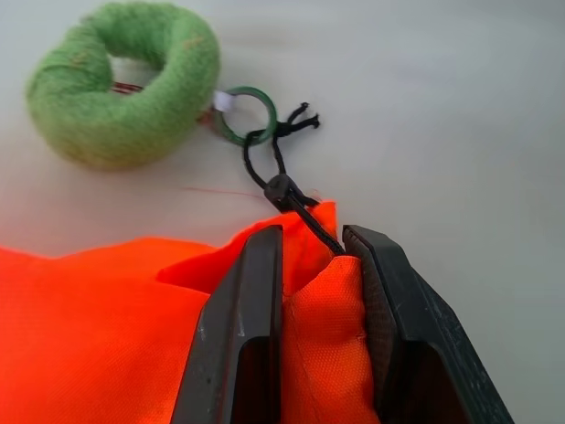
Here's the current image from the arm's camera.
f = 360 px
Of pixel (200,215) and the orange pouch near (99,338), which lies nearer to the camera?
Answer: the orange pouch near (99,338)
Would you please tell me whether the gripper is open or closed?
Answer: The gripper is partly open, with its fingers on either side of some fabric.
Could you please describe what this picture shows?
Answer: Dark gripper fingers are around part of a bright orange fabric item with a black cord, near a small green ring and a fuzzy green ring-shaped object on a pale surface.
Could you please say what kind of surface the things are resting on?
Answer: They are resting on a plain, pale grey-white surface.
